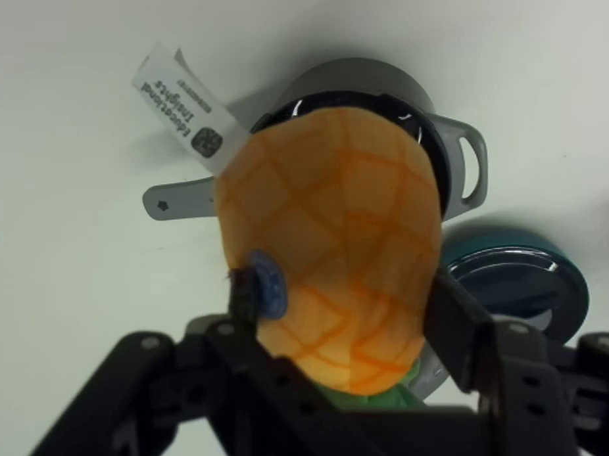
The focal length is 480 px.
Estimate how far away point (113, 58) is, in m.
0.339
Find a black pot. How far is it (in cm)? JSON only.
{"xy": [362, 77], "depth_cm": 25.6}
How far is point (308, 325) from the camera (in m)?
0.152
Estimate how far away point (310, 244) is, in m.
0.151
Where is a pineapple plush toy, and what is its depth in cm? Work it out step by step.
Pixel: (334, 244)
Opposite edges: (225, 256), (438, 256)
Apparent size = 438 − 225 = 213 px
True size ≈ 7.2 cm
Depth = focal length × true size / apparent size = 480 × 7.2 / 213 = 16.2 cm
